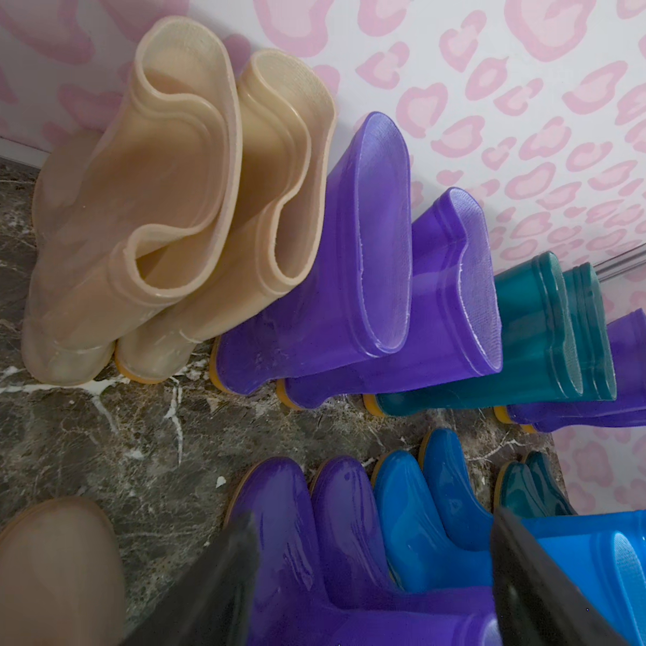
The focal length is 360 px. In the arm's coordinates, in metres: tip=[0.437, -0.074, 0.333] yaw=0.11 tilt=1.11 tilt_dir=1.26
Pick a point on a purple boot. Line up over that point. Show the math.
Purple boot: pixel (296, 617)
Where the gripper would land: (139, 527)
Offset right in the image ≈ 0.111 m
Offset up in the image ≈ -0.061 m
Image right, in the arm's axes = (cos(yaw), sin(yaw)) = (cos(0.11), sin(0.11)) = (0.994, 0.110)
Image up, in the arm's axes = (-sin(yaw), cos(yaw)) = (-0.110, 0.994)
Move = offset right × image right + offset up × image up = 0.111 × (0.994, 0.110) + (-0.061) × (-0.110, 0.994) = (0.117, -0.048) m
Goal = tip + move = (0.437, -0.074) + (0.117, -0.048) = (0.554, -0.122) m
Distance to move = √(0.117² + (-0.048)²) = 0.126 m
Lined up already (within 0.02 m)? 0.126 ≥ 0.02, so no
